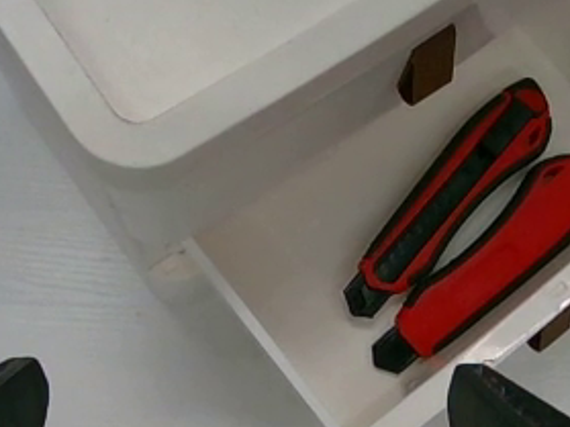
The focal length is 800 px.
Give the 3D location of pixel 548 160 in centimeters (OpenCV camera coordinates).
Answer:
(13.8, -2.7, 42.4)

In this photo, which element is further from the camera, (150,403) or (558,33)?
(150,403)

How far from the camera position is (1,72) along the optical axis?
53.0 cm

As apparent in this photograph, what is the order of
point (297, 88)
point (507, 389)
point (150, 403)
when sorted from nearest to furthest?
1. point (507, 389)
2. point (297, 88)
3. point (150, 403)

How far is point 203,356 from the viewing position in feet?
1.583

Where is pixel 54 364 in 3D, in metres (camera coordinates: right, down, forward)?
(-0.140, 0.092, 0.476)

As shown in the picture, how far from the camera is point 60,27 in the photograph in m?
0.276

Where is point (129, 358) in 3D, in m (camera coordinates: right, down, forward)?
(-0.094, 0.088, 0.480)

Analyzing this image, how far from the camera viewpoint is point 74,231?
1.645 feet

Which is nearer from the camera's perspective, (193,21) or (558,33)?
(193,21)

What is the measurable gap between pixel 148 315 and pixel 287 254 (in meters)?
0.120

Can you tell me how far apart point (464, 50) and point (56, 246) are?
274 mm

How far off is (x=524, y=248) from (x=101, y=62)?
0.233 meters

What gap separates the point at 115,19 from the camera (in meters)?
0.279

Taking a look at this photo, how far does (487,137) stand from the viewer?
0.422 m

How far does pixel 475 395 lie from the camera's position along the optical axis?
131 millimetres

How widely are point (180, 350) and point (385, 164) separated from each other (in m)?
0.168

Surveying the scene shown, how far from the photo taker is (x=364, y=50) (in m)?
0.274

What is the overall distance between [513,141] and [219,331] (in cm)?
20.4

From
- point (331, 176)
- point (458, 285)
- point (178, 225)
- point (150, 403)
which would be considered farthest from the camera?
point (150, 403)

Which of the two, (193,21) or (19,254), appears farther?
(19,254)

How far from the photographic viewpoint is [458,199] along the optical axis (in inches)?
16.30

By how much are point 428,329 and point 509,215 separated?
74 mm
